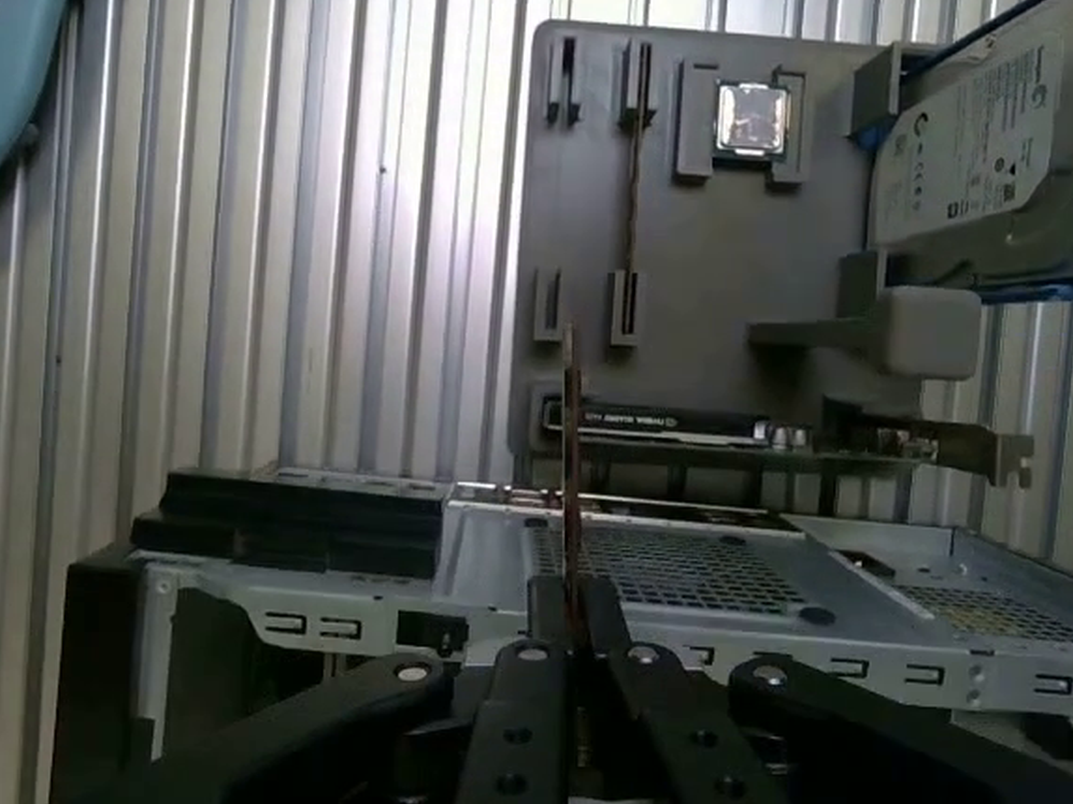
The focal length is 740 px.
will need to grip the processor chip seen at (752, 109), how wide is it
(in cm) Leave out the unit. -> 3.4
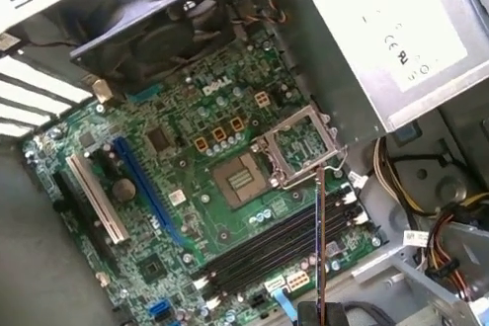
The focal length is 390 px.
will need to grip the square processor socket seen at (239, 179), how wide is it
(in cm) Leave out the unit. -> 3.9
